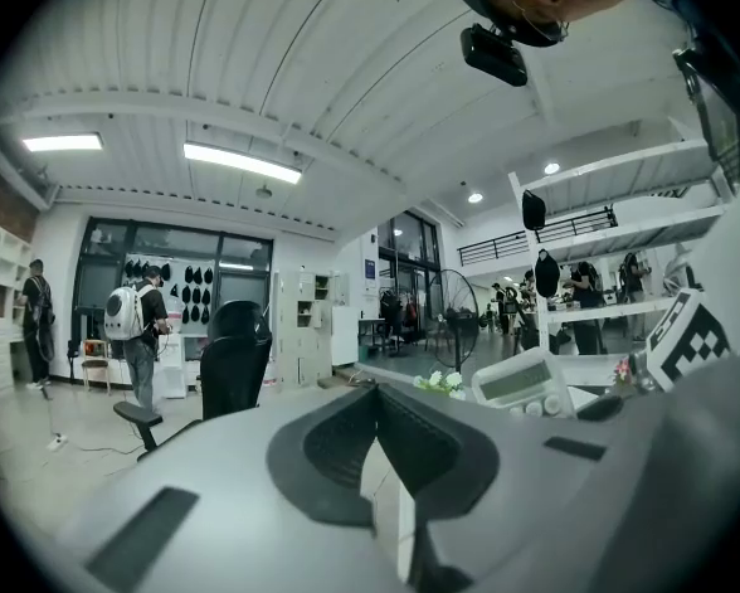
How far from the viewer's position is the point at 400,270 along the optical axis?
17.731ft

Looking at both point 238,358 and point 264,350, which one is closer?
point 238,358

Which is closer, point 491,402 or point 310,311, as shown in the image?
point 491,402

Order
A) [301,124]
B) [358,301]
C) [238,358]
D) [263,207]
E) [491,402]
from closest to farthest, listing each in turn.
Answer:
[491,402] → [238,358] → [301,124] → [263,207] → [358,301]

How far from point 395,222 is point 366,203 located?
9.601 feet

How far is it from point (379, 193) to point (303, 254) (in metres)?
1.821

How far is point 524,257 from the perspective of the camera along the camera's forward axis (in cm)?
505.7

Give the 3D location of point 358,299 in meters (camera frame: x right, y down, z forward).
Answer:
(-0.260, 0.055, 4.092)

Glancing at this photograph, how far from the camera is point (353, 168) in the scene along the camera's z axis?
1.859 metres

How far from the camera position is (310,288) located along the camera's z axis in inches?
118.11

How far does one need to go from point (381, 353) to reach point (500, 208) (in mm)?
6363

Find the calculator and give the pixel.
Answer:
(526,380)

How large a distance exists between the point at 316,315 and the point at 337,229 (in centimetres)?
190.7

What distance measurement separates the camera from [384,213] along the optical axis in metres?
2.809

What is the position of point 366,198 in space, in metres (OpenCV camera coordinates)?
(-0.054, -1.531, 2.754)

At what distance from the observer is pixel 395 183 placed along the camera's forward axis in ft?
7.545

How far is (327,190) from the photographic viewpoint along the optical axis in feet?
8.270

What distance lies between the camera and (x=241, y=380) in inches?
25.50
